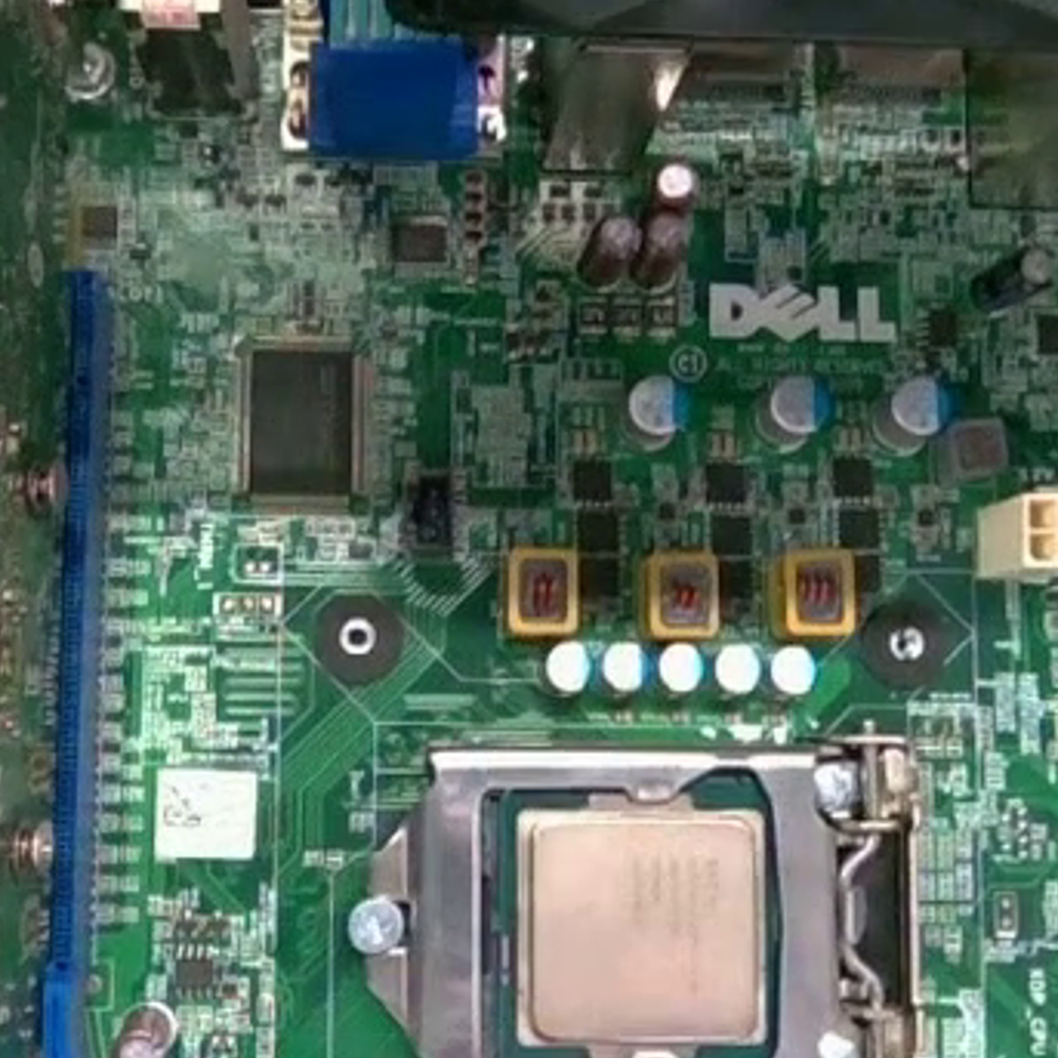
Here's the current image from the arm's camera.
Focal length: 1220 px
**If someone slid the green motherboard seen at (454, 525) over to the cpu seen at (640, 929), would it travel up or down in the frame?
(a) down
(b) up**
(a)

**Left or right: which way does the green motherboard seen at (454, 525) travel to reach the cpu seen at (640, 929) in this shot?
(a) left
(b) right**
(b)

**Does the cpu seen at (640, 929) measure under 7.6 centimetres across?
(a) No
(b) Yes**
(b)

